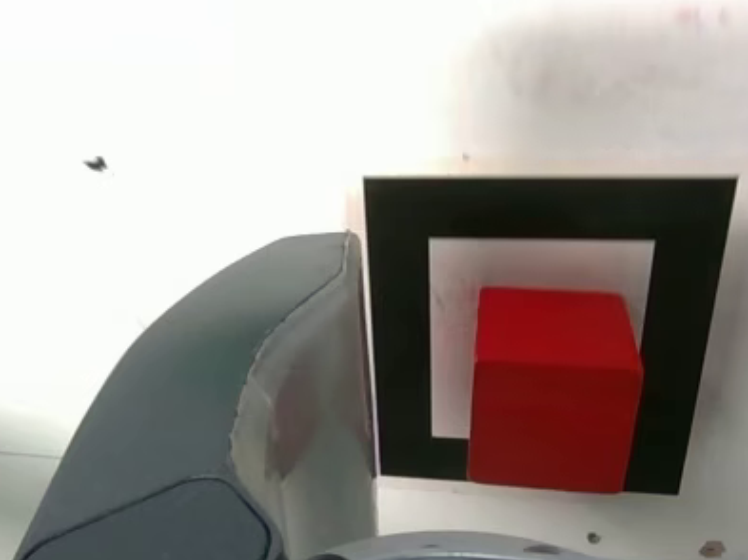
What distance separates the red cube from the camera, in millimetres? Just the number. 183
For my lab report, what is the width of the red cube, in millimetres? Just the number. 39
